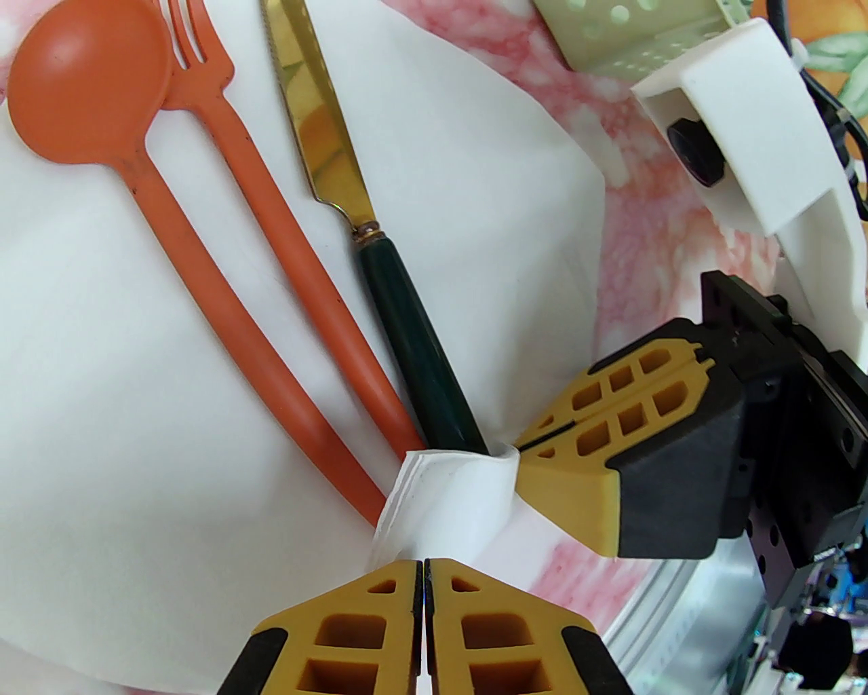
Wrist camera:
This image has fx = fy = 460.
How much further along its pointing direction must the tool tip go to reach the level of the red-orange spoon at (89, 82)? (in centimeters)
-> 2.4 cm.
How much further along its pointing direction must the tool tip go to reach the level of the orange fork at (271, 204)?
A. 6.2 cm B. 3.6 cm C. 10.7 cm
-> B
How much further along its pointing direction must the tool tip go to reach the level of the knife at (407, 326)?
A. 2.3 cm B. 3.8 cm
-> B
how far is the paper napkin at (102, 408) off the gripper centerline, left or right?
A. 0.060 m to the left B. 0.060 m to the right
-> A
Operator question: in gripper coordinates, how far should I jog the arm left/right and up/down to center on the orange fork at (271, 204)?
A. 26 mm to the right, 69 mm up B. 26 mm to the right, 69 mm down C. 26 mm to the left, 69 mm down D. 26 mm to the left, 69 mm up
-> D
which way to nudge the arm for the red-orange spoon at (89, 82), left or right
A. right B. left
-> B
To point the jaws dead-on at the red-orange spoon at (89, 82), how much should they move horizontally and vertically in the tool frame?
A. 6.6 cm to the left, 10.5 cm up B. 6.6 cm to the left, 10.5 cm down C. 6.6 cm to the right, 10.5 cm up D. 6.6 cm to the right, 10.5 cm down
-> A
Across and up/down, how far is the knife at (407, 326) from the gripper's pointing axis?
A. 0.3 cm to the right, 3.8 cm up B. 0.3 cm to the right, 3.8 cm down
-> A
